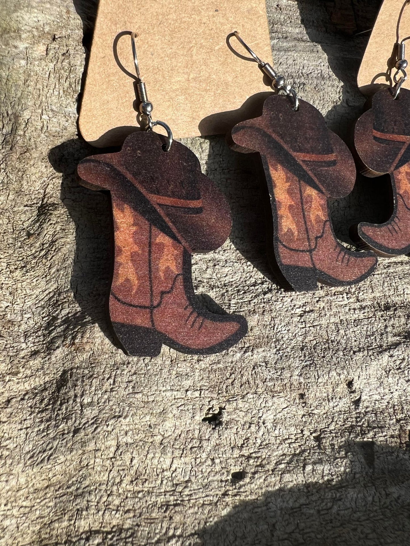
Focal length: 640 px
**Question:** What's the straight distance from the wooden earring at <161, 240> over to the silver earring hook at <145, 101>?
**Answer:** 2.7 cm

**Question:** what depth is the curved ear wire at <271, 74> at
**Answer:** 12.8 cm

**Question:** Now find how far the boot sole at <156, 339> is from the curved ear wire at <271, 74>.
**Answer:** 5.9 cm

**Question:** What's the as-the-crow-flies distance from the hat brim at <171, 216> to the spot at <34, 393>?
**Answer:** 4.0 cm

**Question:** please estimate depth for the silver earring hook at <145, 101>
**Answer:** 11.9 cm

**Question:** Checking: how far is the hat brim at <171, 216> from my camera right now?
**Answer:** 11.7 cm

**Question:** How far into the scene is the wooden earring at <161, 240>, counting from the camera?
**Answer:** 11.6 cm

**Question:** The spot at <15, 45> to the spot at <287, 339>, how far?
**Answer:** 7.5 cm

